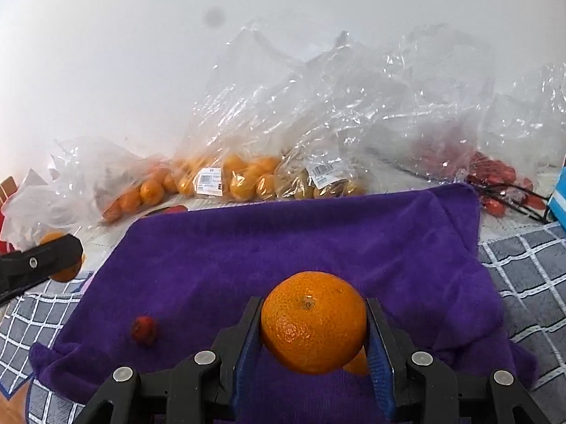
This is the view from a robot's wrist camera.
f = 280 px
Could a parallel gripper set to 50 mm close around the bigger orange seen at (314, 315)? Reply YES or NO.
YES
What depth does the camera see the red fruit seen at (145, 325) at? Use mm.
181 mm
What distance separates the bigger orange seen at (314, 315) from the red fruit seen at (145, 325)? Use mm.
164 mm
